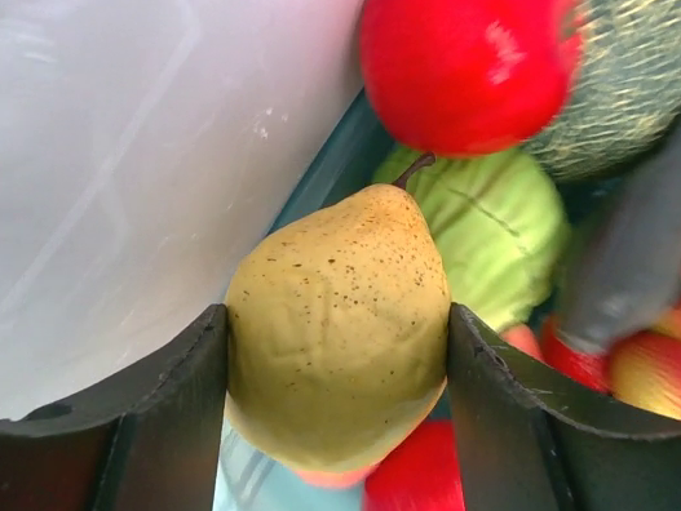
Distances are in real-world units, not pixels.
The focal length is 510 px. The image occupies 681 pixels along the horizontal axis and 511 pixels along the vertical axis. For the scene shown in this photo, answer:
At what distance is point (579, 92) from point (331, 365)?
15.5 centimetres

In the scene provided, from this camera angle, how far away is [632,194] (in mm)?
192

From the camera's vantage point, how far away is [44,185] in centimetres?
9.4

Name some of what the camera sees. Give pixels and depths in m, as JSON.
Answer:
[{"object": "netted green melon", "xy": [646, 56], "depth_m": 0.193}, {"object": "red apple", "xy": [468, 41], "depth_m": 0.157}, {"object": "pale green cabbage", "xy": [492, 216], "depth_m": 0.197}, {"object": "speckled yellow-green toy pear", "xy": [339, 325], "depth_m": 0.122}]

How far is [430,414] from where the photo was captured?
0.233m

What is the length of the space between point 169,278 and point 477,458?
0.347 feet

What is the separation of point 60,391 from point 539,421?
0.125 m

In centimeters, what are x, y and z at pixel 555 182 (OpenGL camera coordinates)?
(10.1, 3.4, -23.5)

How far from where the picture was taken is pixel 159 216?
0.136m

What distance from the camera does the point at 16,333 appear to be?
4.31 inches

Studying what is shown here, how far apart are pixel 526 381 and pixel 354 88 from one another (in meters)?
0.170

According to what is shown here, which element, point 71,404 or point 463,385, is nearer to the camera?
point 71,404

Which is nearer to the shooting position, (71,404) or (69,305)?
(71,404)

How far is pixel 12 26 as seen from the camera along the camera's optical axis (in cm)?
7.3

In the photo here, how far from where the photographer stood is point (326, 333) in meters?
0.121

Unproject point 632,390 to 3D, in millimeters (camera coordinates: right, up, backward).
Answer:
(116, -53, -196)

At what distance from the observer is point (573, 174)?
0.227 metres

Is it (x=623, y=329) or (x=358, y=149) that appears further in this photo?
(x=358, y=149)
